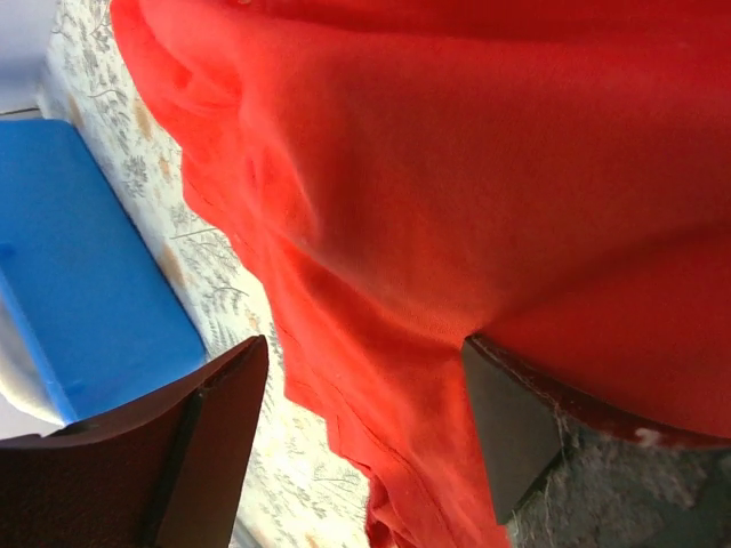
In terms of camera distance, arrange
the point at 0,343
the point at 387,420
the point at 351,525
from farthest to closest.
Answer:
the point at 0,343, the point at 351,525, the point at 387,420

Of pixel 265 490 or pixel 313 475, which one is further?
pixel 265 490

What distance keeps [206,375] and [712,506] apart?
9.2 cm

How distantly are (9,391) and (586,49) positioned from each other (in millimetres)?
448

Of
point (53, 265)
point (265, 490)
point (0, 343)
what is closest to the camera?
point (0, 343)

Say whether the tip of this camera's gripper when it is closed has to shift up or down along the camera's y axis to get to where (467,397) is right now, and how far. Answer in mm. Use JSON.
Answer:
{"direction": "down", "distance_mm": 20}

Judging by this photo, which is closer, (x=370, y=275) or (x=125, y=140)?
(x=370, y=275)

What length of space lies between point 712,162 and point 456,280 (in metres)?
0.065

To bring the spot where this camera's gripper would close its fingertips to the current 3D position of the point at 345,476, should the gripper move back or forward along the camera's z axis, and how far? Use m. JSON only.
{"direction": "forward", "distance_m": 0.149}

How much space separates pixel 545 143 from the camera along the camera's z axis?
0.327ft

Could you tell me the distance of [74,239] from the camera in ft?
1.404

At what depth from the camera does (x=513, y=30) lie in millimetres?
99

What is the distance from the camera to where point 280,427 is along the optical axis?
36.7cm

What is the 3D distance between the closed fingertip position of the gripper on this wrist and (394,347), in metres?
0.016

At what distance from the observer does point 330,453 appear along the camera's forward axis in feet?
0.998

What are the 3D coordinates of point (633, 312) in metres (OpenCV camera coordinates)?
(0.062, 0.008, 0.104)

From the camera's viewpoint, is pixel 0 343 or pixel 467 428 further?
pixel 0 343

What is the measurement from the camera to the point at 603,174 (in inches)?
3.72

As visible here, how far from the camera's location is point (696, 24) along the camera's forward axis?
7.8cm

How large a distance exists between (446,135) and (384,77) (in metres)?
0.023

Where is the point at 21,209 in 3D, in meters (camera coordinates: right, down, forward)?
(-0.329, -0.066, 0.417)

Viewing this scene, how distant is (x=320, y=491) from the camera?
35.5cm

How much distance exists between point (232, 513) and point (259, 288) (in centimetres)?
18.4

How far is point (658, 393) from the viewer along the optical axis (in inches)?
4.12

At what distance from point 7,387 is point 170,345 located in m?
0.125

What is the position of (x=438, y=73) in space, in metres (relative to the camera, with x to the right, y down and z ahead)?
(0.017, -0.050, 0.109)

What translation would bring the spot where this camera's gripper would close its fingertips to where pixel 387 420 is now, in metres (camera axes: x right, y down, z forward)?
(0.008, 0.039, 0.032)
